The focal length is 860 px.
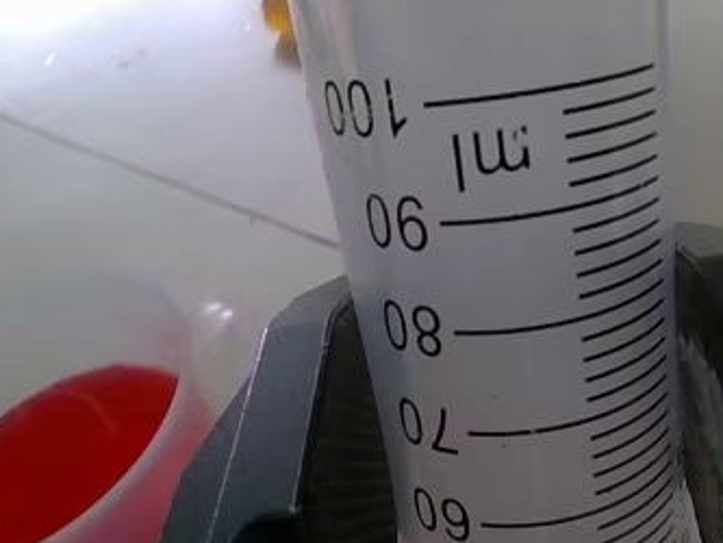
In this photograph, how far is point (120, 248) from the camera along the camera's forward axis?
340 mm

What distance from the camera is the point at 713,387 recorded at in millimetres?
74

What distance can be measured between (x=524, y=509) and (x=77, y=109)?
416 millimetres

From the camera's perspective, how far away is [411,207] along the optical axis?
75 millimetres

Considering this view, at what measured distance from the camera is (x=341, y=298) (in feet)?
0.29

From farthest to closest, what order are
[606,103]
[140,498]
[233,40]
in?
1. [233,40]
2. [140,498]
3. [606,103]

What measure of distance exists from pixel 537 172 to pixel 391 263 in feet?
0.05

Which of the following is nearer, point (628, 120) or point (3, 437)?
point (628, 120)

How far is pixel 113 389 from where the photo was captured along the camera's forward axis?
20.1 cm

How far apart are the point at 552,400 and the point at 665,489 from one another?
2.0 cm

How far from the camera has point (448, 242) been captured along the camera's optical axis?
0.246 ft

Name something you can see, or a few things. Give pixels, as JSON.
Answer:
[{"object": "clear syringe", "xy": [496, 170]}]

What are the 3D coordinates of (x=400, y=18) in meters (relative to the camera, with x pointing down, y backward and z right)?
(-0.021, -0.071, 0.003)

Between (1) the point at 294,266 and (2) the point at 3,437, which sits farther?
(1) the point at 294,266

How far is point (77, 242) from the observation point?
349mm

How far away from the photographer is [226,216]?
347 mm

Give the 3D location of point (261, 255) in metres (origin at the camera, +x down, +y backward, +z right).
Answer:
(-0.006, -0.323, -0.037)
